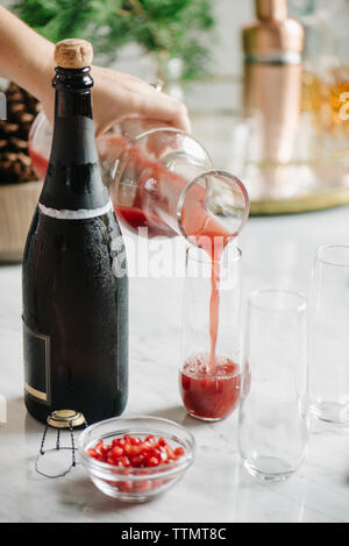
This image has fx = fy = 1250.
When the empty champagne flute located at (273, 385) and point (322, 355) are compared by distance to the camera, the closer is the empty champagne flute located at (273, 385).
A straight line from the glass bowl located at (130, 475) to the empty champagne flute located at (273, 385) would be 0.132 meters long.
The estimated depth of the dark glass bottle located at (75, 270) from the camera is 1.066 meters.
Weighing point (329, 420) against the glass bowl for camera distance, the nearer is the glass bowl.
